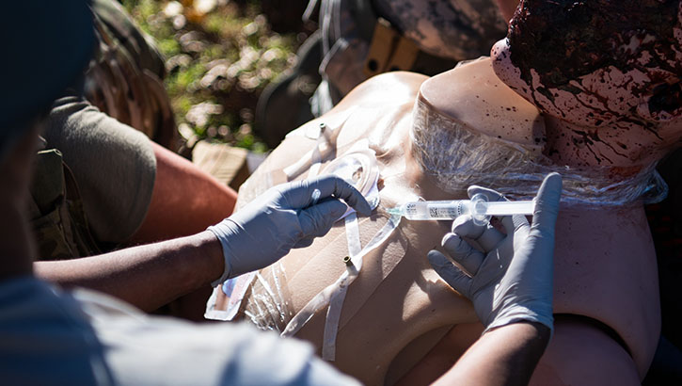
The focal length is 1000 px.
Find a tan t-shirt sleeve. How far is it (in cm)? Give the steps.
Position in the image: (103, 167)
Edges: (70, 97), (135, 229)
Span in the image = √((135 − 70)² + (229 − 97)²) = 147 px
True span ≈ 19.7 cm
Distance = focal length × true span ÷ span in the image = 1000 × 19.7 ÷ 147 = 134.0 cm
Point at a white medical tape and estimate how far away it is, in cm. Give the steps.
Position in the image: (342, 290)
Edges: (325, 360), (356, 215)
Span in the image = √((356 − 325)² + (360 − 215)²) = 148 px
True span ≈ 16.4 cm
Distance = focal length × true span ÷ span in the image = 1000 × 16.4 ÷ 148 = 110.8 cm
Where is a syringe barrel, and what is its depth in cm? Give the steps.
Position in the image: (436, 209)
Edges: (402, 211), (468, 207)
Span in the image = √((468 − 402)² + (211 − 207)²) = 66 px
True span ≈ 7.4 cm
Distance = focal length × true span ÷ span in the image = 1000 × 7.4 ÷ 66 = 112.1 cm
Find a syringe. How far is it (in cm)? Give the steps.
Position in the image: (461, 209)
Edges: (388, 211), (534, 207)
Span in the image = √((534 − 388)² + (211 − 207)²) = 146 px
True span ≈ 16.0 cm
Distance = focal length × true span ÷ span in the image = 1000 × 16.0 ÷ 146 = 109.6 cm
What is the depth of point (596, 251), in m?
1.067
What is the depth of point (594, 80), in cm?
103.0
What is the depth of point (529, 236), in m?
1.010
